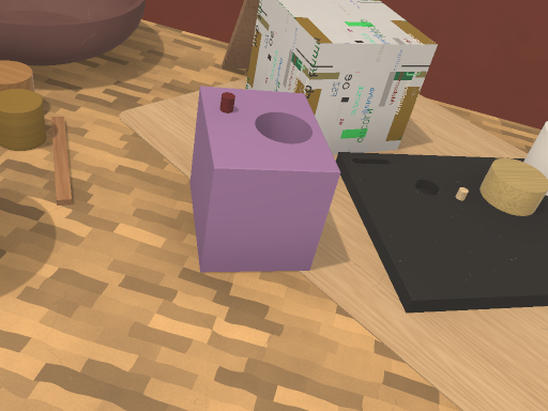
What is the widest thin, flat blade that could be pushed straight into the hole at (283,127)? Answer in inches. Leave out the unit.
1.2
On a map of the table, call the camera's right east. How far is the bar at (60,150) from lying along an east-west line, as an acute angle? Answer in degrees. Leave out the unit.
71
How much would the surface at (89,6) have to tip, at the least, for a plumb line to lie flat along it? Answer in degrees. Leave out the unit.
55
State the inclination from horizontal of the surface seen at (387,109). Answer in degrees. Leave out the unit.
90
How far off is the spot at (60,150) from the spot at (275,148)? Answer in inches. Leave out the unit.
6.0
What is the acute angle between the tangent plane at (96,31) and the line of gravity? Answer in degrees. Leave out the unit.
5
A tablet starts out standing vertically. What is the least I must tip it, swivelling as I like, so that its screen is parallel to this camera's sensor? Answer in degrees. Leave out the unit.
38
